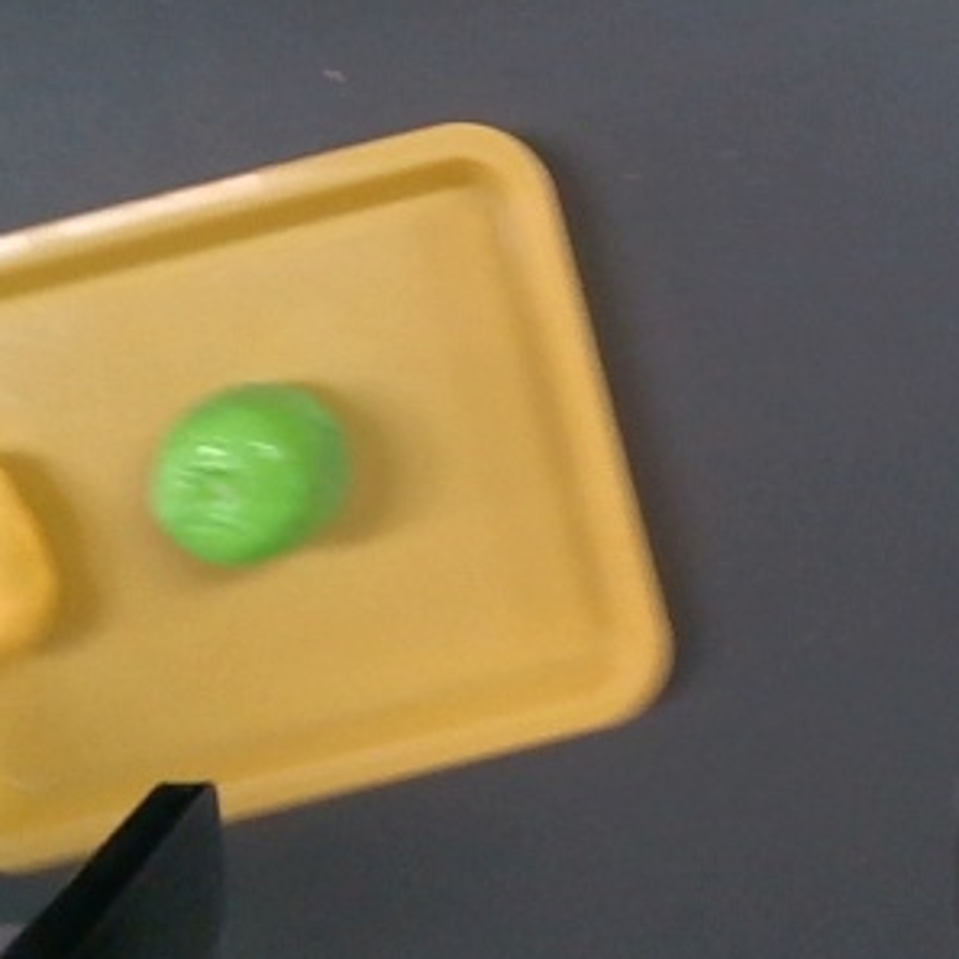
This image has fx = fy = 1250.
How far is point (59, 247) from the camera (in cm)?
50.7
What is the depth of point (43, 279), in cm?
52.8
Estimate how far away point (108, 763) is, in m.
0.566
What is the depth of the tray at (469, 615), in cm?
53.9
